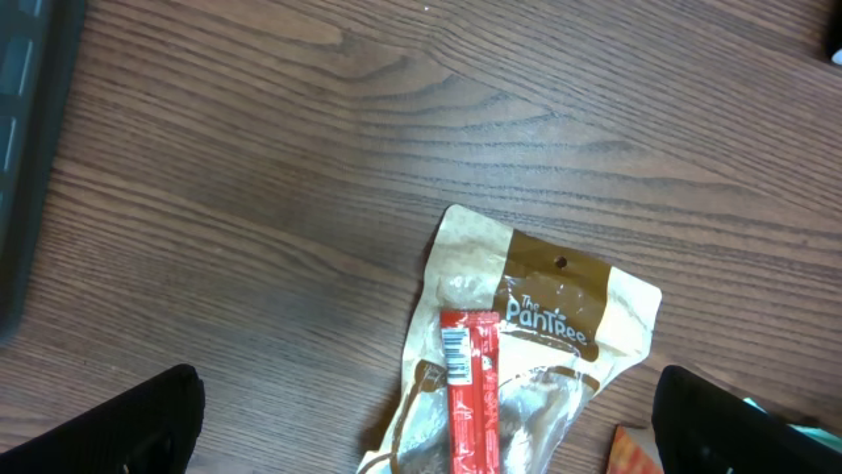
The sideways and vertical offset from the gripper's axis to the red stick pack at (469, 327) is 2.7 centimetres to the right and 8.0 centimetres down.
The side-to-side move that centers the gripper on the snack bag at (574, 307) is 9.2 centimetres to the right.
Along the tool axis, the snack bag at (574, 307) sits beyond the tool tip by 14.2 centimetres.
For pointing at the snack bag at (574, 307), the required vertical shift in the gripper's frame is down.
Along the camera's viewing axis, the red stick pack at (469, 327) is 24.4 centimetres out.
